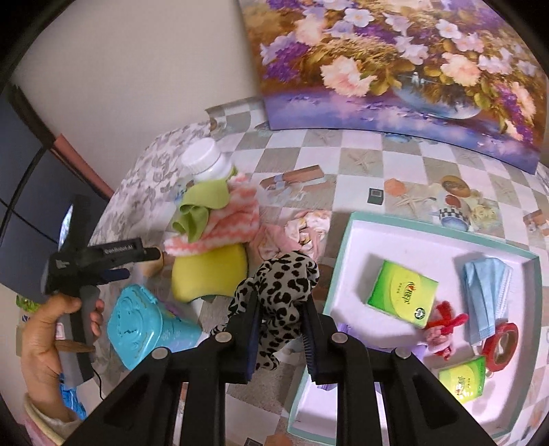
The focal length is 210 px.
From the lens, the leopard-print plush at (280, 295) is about 97 millimeters away.
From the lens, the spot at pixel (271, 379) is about 188 millimeters away.
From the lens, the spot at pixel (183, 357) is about 66 millimeters away.
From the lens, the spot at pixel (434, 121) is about 234 millimeters away.
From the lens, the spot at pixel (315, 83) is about 274 millimeters away.
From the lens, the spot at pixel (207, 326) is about 234 millimeters away.
